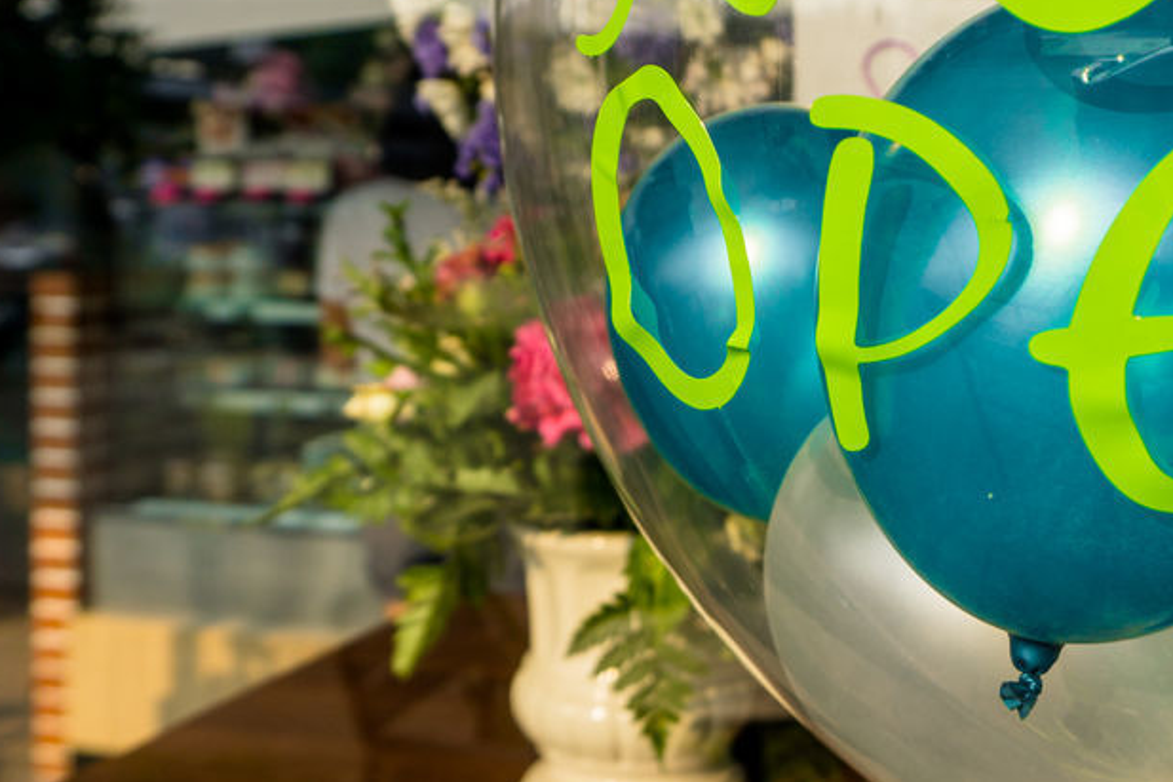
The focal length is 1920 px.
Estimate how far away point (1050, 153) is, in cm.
36.2
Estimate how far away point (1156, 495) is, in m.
0.363
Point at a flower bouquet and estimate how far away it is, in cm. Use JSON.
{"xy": [489, 459], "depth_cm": 81.8}
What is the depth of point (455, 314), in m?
0.831
